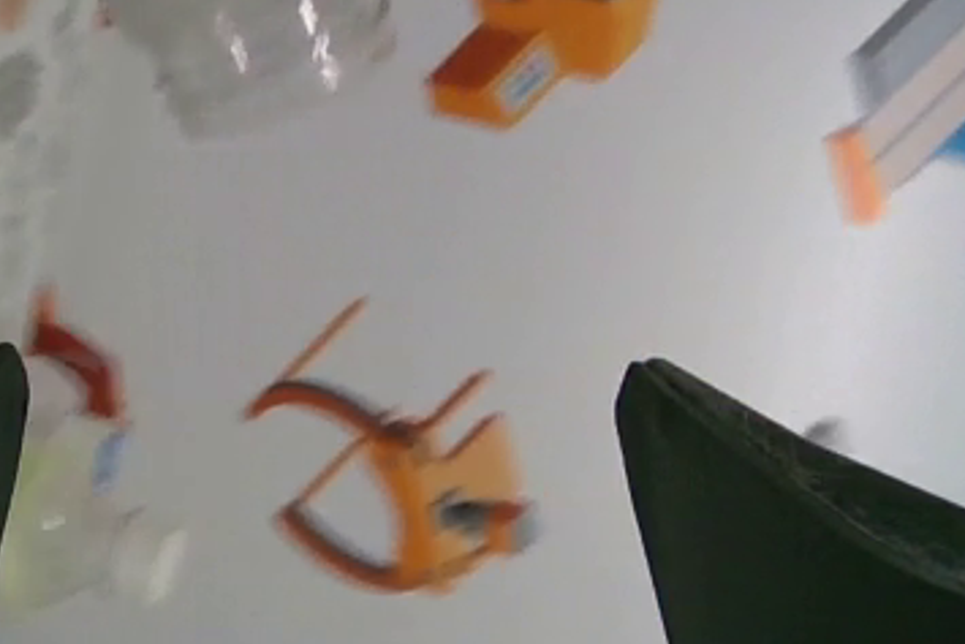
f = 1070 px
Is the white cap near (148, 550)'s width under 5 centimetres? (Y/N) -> Y.
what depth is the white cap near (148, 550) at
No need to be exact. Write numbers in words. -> Thirty-eight centimetres.
